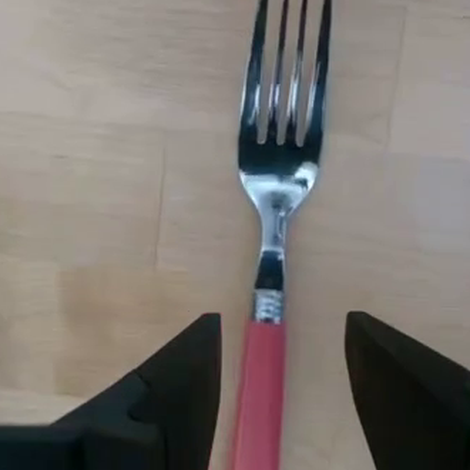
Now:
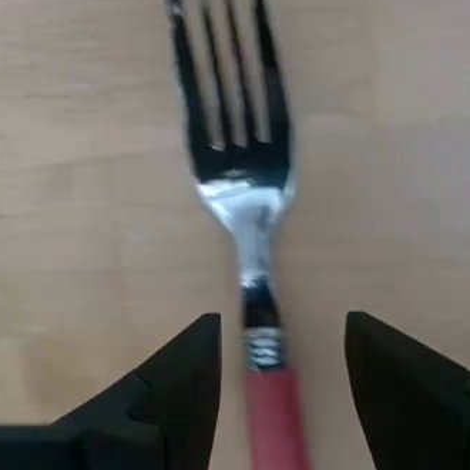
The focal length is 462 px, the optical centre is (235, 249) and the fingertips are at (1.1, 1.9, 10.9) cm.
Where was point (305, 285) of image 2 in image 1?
[308, 262]
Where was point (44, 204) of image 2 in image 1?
[104, 156]
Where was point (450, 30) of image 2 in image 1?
[457, 91]
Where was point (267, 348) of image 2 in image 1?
[270, 305]
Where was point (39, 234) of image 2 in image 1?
[94, 180]
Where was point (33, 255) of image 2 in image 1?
[85, 197]
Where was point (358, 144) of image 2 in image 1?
[370, 163]
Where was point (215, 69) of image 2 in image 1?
[277, 74]
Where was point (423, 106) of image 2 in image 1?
[425, 144]
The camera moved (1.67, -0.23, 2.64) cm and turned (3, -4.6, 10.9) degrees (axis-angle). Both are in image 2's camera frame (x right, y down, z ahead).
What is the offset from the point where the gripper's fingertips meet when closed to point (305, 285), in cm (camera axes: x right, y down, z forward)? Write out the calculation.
Match in image 1: (308, 262)
Lens distortion: small
With the camera's turn undone = (308, 262) rotated by (-3, 4.6, -10.9) degrees = (350, 269)
Disparity in x = 350 - 305 = 45 px
Pixels from centre = 350 - 235 = 115 px
Depth = (focal length * move right - pixels from centre * move ahead) / disparity = (462 * 1.67 - 115 * 2.64) / 45 = (771.54 - 303.6) / 45 = 467.94 / 45 = 10.4 cm
Right of the camera = (x - centre x) * depth / focal length = (305 - 235) * 10.4 / 462 = 1.6 cm
Down from the camera = (y - centre y) * depth / focal length = (285 - 249) * 10.4 / 462 = 0.8 cm
From the fingertips = (right, down, depth) - fingertips = (1.6, 0.8, 10.4) - (1.1, 1.9, 10.9) = (0.5, -1.1, -0.5) cm
Between the fingers? maybe
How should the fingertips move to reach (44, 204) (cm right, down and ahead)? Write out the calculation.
Match in image 1: (104, 156)
Lens distortion: small
With the camera's turn undone = (104, 156) rotated by (-3, 4.6, -10.9) degrees = (131, 205)
Disparity in x = 131 - 44 = 87 px
Pixels from centre = 131 - 235 = -104 px
Depth = (focal length * move right - pixels from centre * move ahead) / disparity = (462 * 1.67 - (-104) * 2.64) / 87 = (771.54 - (-274.56)) / 87 = 1046.1 / 87 = 12.0 cm
Right of the camera = (x - centre x) * depth / focal length = (44 - 235) * 12.0 / 462 = -5.0 cm
Down from the camera = (y - centre y) * depth / focal length = (204 - 249) * 12.0 / 462 = -1.2 cm
From the fingertips = (right, down, depth) - fingertips = (-5.0, -1.2, 12.0) - (1.1, 1.9, 10.9) = (-6.1, -3.1, 1.1) cm
Between the fingers? no
